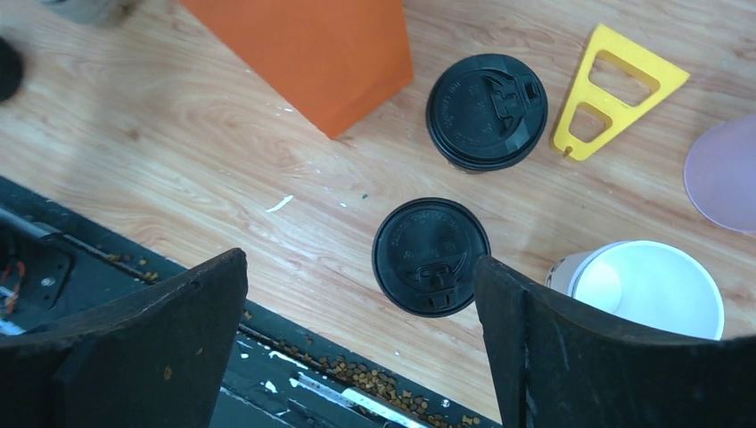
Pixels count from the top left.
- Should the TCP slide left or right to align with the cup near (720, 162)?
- right
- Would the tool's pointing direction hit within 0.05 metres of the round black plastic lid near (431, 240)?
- nope
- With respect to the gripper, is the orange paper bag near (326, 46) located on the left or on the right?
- left
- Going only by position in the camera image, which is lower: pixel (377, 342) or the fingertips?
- pixel (377, 342)
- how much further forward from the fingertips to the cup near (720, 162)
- around 15.6 centimetres
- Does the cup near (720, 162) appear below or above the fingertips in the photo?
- above
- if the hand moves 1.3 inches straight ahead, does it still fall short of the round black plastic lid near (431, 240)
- yep
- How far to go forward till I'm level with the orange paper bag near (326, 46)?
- around 17.7 centimetres
